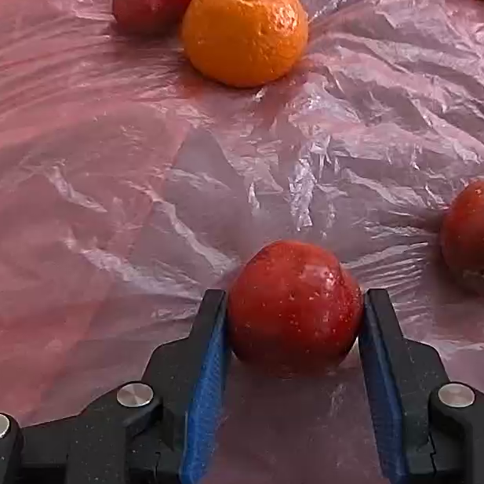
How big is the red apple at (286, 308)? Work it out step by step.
Actual size: about 3.1 cm
Edges: (227, 308), (362, 308)
Apparent size = 362 - 227 = 135 px
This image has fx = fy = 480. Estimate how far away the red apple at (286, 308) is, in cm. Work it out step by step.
Distance from the camera = focal length * actual size / apparent size = 480 * 3.1 / 135 = 11.0 cm
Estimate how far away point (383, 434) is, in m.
0.079
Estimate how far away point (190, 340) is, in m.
0.095
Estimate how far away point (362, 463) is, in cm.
10.8
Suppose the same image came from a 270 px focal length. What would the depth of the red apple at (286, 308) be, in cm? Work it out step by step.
Distance from the camera = focal length * actual size / apparent size = 270 * 3.1 / 135 = 6.2 cm
